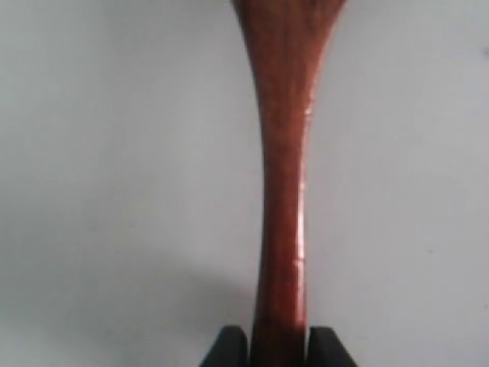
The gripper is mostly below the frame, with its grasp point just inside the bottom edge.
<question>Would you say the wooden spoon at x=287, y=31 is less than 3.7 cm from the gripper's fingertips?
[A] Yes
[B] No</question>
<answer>[B]</answer>
